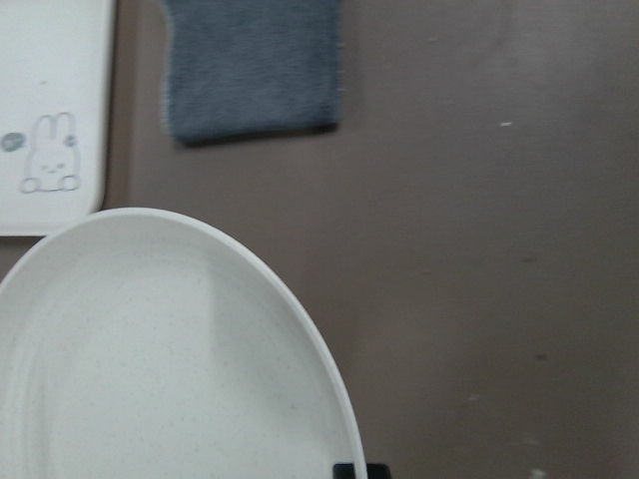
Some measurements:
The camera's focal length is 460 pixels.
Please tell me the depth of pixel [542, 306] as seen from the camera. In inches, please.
9.5 in
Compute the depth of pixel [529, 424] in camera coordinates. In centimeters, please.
23.6 cm
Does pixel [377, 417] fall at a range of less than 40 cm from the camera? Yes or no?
yes
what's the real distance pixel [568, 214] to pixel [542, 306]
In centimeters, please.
5.1 cm
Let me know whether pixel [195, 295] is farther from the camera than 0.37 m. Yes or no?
no
